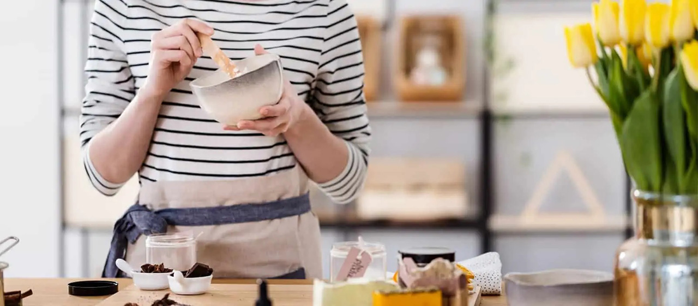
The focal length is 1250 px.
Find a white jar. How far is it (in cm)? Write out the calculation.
Pixel: (366, 246)
Edges: (330, 256), (386, 262)
Size in pixels = √((386 − 330)² + (262 − 256)²) = 56 px
Real size ≈ 8.4 cm
Distance = focal length × real size ÷ size in pixels = 1250 × 8.4 ÷ 56 = 187.5 cm
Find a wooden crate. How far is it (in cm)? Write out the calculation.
Pixel: (446, 58)
Edges: (428, 100), (434, 15)
Size in pixels = √((434 − 428)² + (100 − 15)²) = 85 px
Real size ≈ 27.9 cm
Distance = focal length × real size ÷ size in pixels = 1250 × 27.9 ÷ 85 = 410.3 cm
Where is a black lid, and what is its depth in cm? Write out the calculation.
Pixel: (428, 254)
Edges: (400, 253), (455, 254)
Size in pixels = √((455 − 400)² + (254 − 253)²) = 55 px
Real size ≈ 7.9 cm
Distance = focal length × real size ÷ size in pixels = 1250 × 7.9 ÷ 55 = 179.5 cm
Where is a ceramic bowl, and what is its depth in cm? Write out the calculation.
Pixel: (241, 89)
Edges: (201, 105), (281, 73)
Size in pixels = √((281 − 201)² + (105 − 73)²) = 86 px
Real size ≈ 13.4 cm
Distance = focal length × real size ÷ size in pixels = 1250 × 13.4 ÷ 86 = 194.8 cm
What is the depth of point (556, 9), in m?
4.294
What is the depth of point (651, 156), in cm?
158.7
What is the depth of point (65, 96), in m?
4.354
